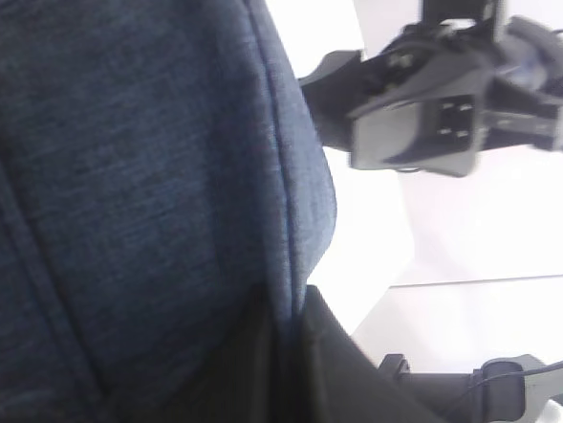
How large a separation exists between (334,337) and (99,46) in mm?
76

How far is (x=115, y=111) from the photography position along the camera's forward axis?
98 millimetres

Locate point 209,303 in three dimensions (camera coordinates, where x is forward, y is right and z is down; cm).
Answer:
(11.2, -1.7, 2.2)

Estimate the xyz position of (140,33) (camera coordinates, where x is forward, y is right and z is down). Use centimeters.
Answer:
(9.8, -3.0, -3.7)

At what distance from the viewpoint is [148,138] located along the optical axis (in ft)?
0.33

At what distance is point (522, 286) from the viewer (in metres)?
1.01

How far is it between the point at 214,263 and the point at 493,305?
107.9cm

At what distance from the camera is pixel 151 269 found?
0.11 meters

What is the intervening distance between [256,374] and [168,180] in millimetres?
46

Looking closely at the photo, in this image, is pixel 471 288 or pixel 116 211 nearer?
pixel 116 211

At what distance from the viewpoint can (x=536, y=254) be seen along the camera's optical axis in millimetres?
963

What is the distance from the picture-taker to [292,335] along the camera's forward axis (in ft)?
0.33

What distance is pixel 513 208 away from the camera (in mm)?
941

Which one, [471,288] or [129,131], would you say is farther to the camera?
[471,288]

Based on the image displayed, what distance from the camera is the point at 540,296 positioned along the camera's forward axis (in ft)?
3.28

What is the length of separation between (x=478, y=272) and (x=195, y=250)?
3.409 ft

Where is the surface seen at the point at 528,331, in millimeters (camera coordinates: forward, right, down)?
(1047, 535, 260)

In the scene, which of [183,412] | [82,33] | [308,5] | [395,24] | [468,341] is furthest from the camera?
[468,341]

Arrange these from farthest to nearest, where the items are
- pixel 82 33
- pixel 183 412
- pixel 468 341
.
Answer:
pixel 468 341
pixel 82 33
pixel 183 412

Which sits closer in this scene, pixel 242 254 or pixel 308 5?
pixel 242 254

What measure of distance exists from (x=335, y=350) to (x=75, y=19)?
0.08m

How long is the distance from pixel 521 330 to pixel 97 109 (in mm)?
1144

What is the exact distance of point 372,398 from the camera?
7.3 cm
